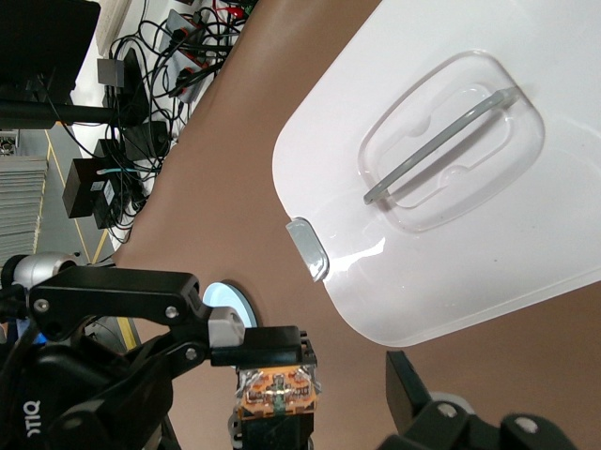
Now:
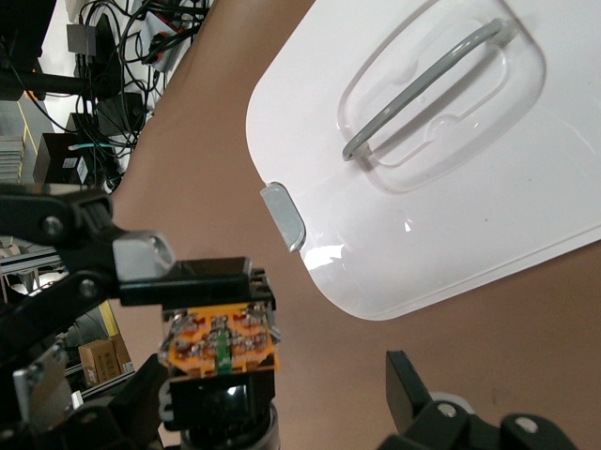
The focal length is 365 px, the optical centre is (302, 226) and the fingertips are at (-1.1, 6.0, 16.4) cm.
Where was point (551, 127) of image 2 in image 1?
[551, 181]
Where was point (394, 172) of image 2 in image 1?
[411, 214]
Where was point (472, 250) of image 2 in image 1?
[482, 287]
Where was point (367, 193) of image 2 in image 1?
[386, 231]
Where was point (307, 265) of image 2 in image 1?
[330, 294]
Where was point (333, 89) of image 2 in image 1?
[354, 137]
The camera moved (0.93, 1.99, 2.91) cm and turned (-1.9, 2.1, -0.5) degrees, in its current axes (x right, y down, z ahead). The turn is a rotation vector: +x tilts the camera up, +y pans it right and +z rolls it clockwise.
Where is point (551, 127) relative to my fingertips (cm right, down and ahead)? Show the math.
Match in image 1: (551, 181)
Lens distortion: small
Without the rotation = (551, 181) rotated by (1.9, -2.1, 0.5) degrees = (533, 172)
Disparity in y = 172 - 127 = 45 px
Pixels from centre = 172 - 226 = -54 px
Depth = (focal length * move down - pixels from centre * move ahead) / disparity = (365 * 1.99 - (-54) * 2.91) / 45 = (726.35 - (-157.14)) / 45 = 883.49 / 45 = 19.6 cm
Right of the camera: about 13.6 cm
Down from the camera: about -5.4 cm
Offset = (right, down, depth) - fingertips = (13.6, -5.4, 19.6) - (-1.1, 6.0, 16.4) = (14.7, -11.4, 3.2) cm
Between the fingers? no
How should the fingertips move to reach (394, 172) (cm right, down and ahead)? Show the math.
Match in image 1: (411, 214)
Lens distortion: small
Without the rotation = (411, 214) rotated by (1.9, -2.1, 0.5) degrees = (397, 203)
Disparity in y = 203 - 172 = 31 px
Pixels from centre = 203 - 226 = -23 px
Depth = (focal length * move down - pixels from centre * move ahead) / disparity = (365 * 1.99 - (-23) * 2.91) / 31 = (726.35 - (-66.93)) / 31 = 793.28 / 31 = 25.6 cm
Right of the camera = (x - centre x) * depth / focal length = (394 - 302) * 25.6 / 365 = 6.5 cm
Down from the camera = (y - centre y) * depth / focal length = (172 - 226) * 25.6 / 365 = -3.8 cm
Offset = (right, down, depth) - fingertips = (6.5, -3.8, 25.6) - (-1.1, 6.0, 16.4) = (7.6, -9.8, 9.2) cm
Between the fingers? no
